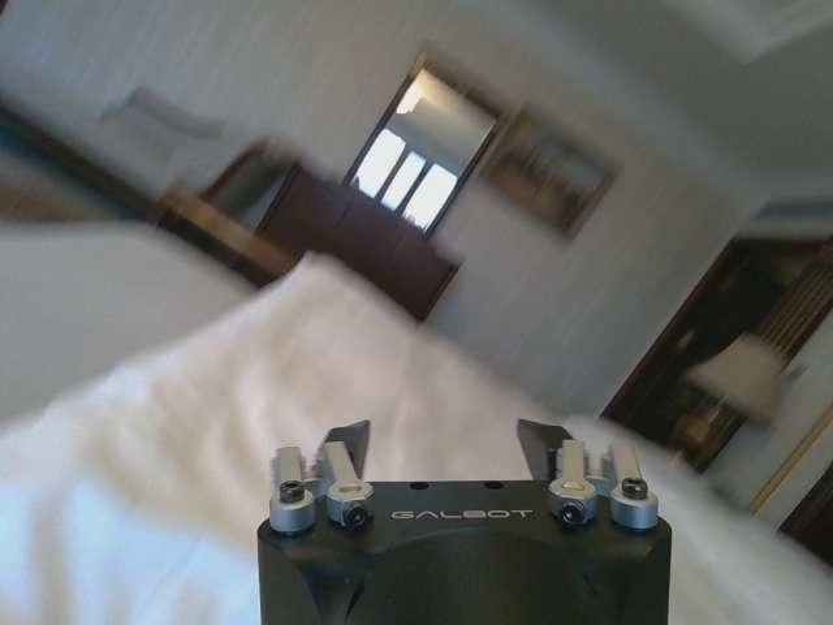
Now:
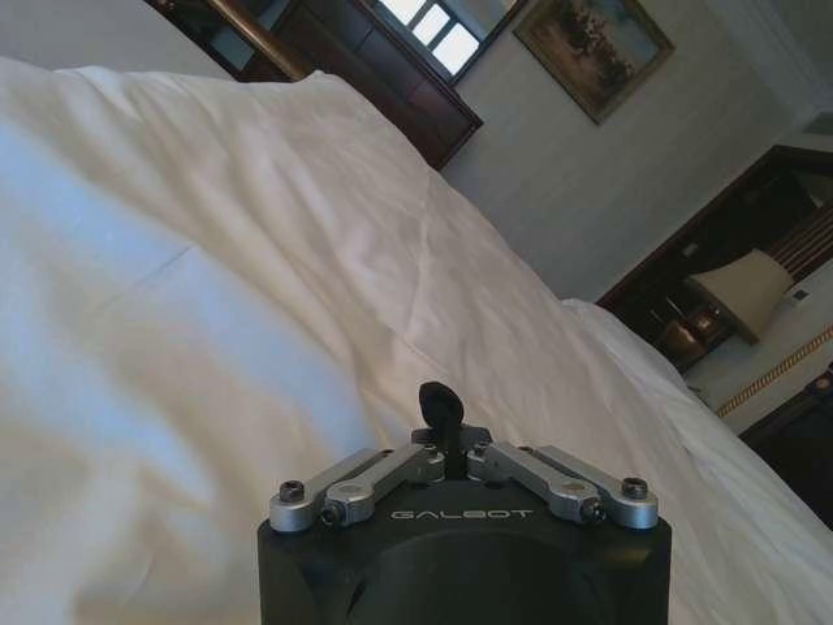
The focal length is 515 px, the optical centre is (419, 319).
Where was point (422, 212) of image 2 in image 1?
[398, 399]
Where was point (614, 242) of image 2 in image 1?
[609, 348]
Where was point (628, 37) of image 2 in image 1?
[573, 171]
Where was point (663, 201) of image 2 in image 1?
[644, 302]
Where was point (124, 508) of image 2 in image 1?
out of view
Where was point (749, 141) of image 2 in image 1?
[707, 236]
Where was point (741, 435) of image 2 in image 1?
[779, 528]
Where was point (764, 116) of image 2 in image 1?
[714, 213]
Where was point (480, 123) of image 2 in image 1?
[457, 268]
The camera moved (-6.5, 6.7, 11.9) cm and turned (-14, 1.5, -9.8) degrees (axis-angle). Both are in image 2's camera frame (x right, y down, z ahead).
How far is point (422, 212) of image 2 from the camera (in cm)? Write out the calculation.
Match in image 1: (398, 399)
Lens distortion: small
Corrected for the turn = (398, 399) rotated by (14, -1.5, 9.8) degrees = (382, 267)
Disparity in y = 267 - 212 = 55 px
Pixels from centre = 267 - 319 = -52 px
Depth = (focal length · move down - pixels from centre · move ahead) / disparity = (515 · 6.7 - (-52) · 11.9) / 55 = (3450.5 - (-618.8)) / 55 = 4069.3 / 55 = 74.0 cm
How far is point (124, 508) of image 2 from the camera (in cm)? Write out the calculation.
Match in image 1: out of view, so can't triangulate
Estimated depth ≈ 15.2 cm
